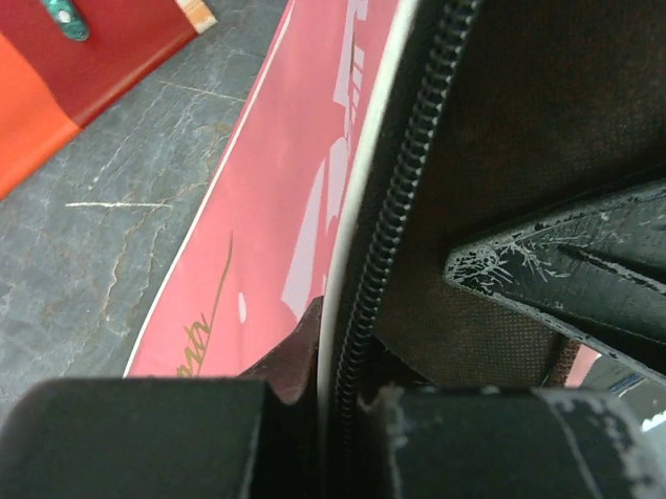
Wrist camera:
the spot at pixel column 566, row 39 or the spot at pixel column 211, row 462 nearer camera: The spot at pixel column 211, row 462
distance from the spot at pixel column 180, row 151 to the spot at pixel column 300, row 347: 21.2 centimeters
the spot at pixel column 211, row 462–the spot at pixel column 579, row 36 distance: 13.8 centimeters
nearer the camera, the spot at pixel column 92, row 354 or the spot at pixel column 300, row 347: The spot at pixel column 300, row 347
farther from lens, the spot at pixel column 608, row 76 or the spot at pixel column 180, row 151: The spot at pixel column 180, row 151
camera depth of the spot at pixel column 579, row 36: 11.5 centimeters
